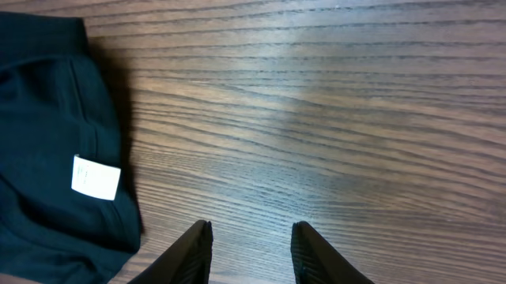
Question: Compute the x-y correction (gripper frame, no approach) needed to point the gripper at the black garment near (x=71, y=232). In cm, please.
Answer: Left 18.0cm and down 11.8cm

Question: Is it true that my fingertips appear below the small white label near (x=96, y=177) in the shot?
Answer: Yes

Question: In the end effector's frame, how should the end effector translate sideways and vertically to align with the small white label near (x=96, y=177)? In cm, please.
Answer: Left 13.1cm and down 4.6cm

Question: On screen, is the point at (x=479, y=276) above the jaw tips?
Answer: No

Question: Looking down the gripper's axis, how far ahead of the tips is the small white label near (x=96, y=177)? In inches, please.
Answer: 4.3in

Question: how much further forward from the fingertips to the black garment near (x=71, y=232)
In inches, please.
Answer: 4.7in

